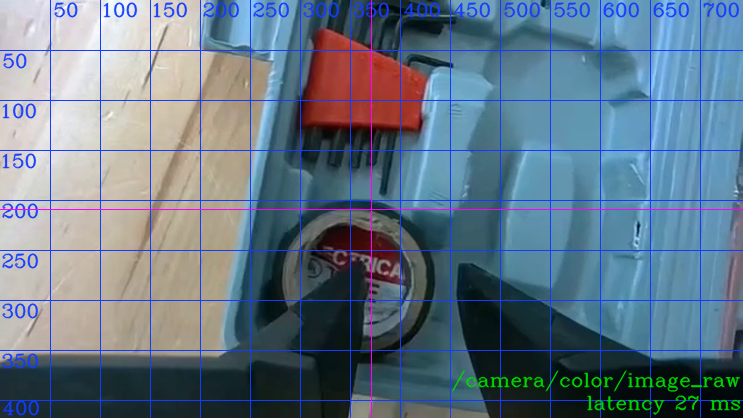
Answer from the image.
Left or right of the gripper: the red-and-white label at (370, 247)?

left

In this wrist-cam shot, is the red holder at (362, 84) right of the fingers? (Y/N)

N

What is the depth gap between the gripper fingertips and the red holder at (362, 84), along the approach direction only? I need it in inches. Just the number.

0.6

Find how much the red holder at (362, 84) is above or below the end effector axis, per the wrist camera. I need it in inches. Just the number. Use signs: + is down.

-2.1

